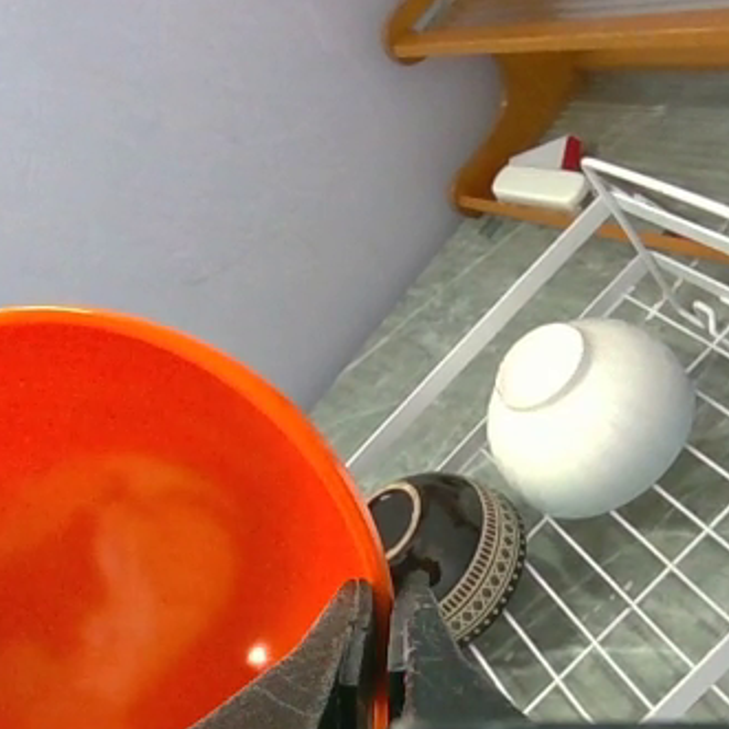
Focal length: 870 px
- One statement says the orange bowl located at (67, 525) is right of the image centre; another says it is left. Which should be accepted, the second or the first?
= the second
- Would the plain white bowl located at (591, 412) survive a crop that discards the left half of the image?
= yes
- Sharing only one half of the picture, right or left, which half would mostly leave out the orange bowl located at (67, 525)?
= right
- A crop window starts centred on the image; to bring it closer to the plain white bowl located at (591, 412), should it slide left or right?
= right
